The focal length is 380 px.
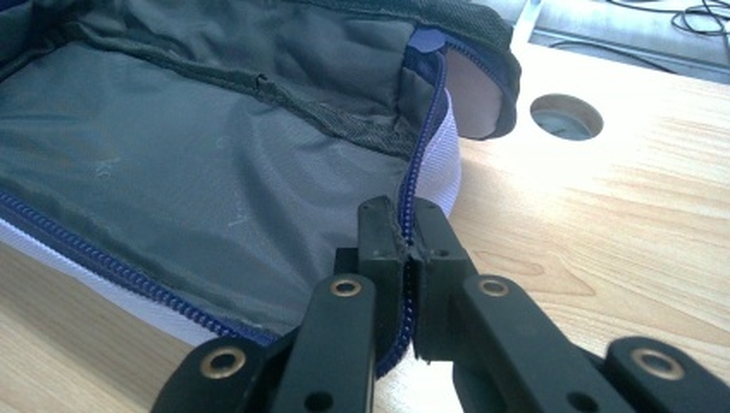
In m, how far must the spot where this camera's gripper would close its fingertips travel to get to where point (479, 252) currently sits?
0.10

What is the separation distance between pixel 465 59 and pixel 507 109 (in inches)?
1.33

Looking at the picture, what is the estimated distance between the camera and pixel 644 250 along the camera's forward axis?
0.20 meters

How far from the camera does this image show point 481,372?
0.06 metres

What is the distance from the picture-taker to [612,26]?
1306 millimetres

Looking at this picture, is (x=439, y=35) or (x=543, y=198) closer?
(x=439, y=35)

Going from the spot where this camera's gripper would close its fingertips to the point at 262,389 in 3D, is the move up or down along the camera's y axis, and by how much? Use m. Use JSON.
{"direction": "down", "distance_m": 0.020}

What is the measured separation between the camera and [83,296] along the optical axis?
0.615ft

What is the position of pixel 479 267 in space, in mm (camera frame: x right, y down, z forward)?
(60, 32, 196)

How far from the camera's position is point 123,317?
0.18 m

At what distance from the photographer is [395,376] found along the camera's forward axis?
165 millimetres

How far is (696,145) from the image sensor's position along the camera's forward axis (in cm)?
24.7

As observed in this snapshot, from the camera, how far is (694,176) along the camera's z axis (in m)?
0.23

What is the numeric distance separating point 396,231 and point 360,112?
0.09m

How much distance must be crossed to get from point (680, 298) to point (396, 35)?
188mm

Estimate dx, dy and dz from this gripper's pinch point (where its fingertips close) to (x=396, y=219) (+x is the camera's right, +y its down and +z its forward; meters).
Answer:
(-0.001, -0.003, -0.023)

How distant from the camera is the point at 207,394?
4.9cm

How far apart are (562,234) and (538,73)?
15.2 centimetres

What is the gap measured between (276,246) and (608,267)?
17.8cm

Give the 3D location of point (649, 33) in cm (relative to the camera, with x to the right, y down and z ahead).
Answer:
(98.2, -59.4, 127.8)

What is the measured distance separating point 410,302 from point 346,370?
0.102 feet

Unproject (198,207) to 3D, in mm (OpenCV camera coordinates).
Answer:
(-53, 0, 120)

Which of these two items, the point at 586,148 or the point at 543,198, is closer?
the point at 543,198

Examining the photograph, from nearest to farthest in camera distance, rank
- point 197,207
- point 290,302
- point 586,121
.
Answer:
point 290,302, point 197,207, point 586,121

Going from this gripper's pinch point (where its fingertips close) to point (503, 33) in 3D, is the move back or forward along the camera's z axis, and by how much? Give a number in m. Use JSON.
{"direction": "forward", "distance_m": 0.025}

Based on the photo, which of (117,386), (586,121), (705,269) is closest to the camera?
(117,386)
